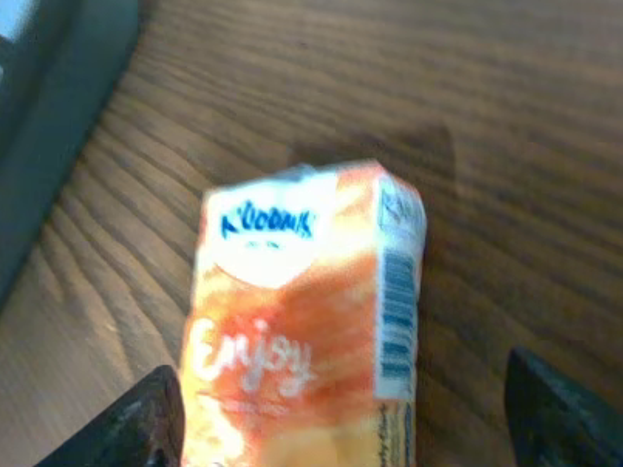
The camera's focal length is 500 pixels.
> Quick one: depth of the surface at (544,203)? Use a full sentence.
Measured from the camera, the surface at (544,203) is 10.9 cm away.
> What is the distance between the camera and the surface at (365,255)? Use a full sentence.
The depth of the surface at (365,255) is 10.3 cm.
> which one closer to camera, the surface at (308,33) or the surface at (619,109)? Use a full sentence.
When the surface at (308,33) and the surface at (619,109) are compared by distance to the camera, the closer is the surface at (619,109).
